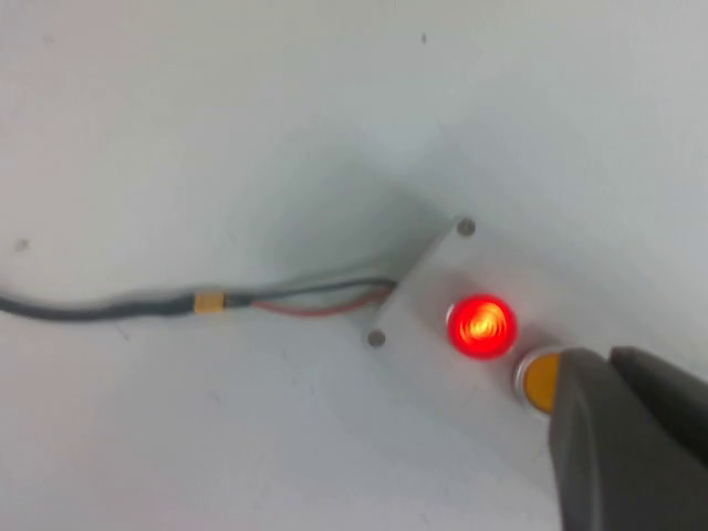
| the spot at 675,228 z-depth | 329mm |
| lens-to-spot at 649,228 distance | 331mm |
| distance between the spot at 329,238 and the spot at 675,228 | 171mm |
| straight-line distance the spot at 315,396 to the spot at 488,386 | 109mm |
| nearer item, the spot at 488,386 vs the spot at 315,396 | the spot at 488,386 |
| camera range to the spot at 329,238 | 351mm |
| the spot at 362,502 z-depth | 336mm |
